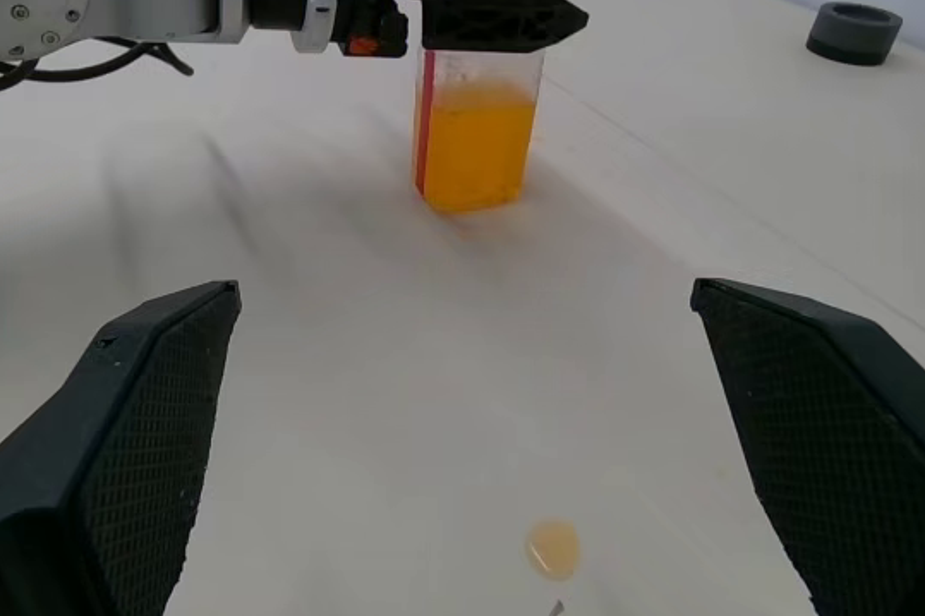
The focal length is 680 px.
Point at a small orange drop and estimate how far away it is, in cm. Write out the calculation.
Location: (553, 548)
Opposite edges: (551, 520), (551, 577)
Apparent size = 577 - 520 = 57 px
Real size: about 1.7 cm
Distance = focal length * real size / apparent size = 680 * 1.7 / 57 = 20.3 cm
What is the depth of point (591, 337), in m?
0.277
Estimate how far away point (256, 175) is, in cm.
36.6
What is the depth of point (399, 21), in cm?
29.7
